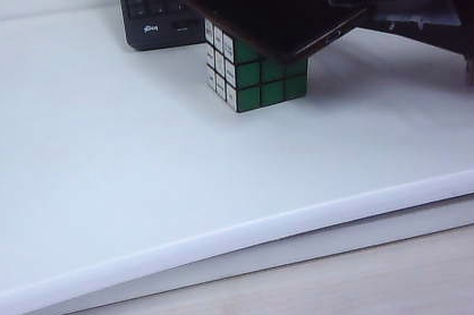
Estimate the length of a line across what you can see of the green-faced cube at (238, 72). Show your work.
True size ≈ 7.5 cm
Endpoints: (206, 59), (298, 97)
Size in the image = √((298 − 206)² + (97 − 59)²) = 100 px
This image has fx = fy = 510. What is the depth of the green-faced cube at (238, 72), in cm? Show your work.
Depth = focal length × true size ÷ size in the image = 510 × 7.5 ÷ 100 = 38.2 cm
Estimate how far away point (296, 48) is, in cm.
30.8
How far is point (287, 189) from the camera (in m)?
0.30
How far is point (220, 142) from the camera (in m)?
0.35
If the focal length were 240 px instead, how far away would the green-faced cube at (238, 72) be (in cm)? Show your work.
Depth = focal length × true size ÷ size in the image = 240 × 7.5 ÷ 100 = 18.0 cm
